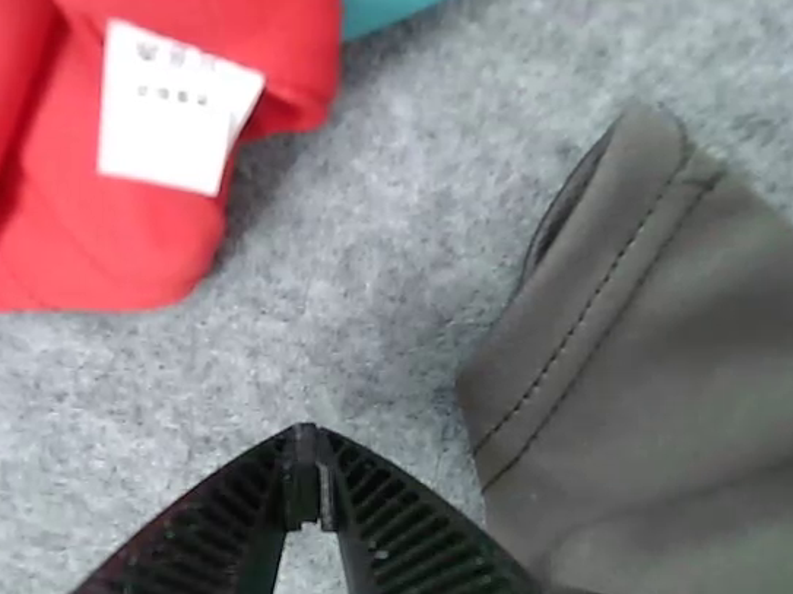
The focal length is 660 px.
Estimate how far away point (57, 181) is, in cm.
9.9
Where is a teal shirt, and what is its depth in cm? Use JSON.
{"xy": [370, 18], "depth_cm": 9.6}
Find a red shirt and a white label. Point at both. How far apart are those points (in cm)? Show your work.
Red shirt: pixel (9, 222), depth: about 10.5 cm
White label: pixel (178, 102), depth: about 7.6 cm
Offset in the image plane: about 3.5 cm
Depth offset = 10.5 - 7.6 = 2.9 cm
Straight-line distance = sqrt(offset in the image plane^2 + depth offset^2) = sqrt(3.5^2 + 2.9^2) = 4.5 cm
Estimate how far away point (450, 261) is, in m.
0.12
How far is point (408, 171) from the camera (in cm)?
11.7
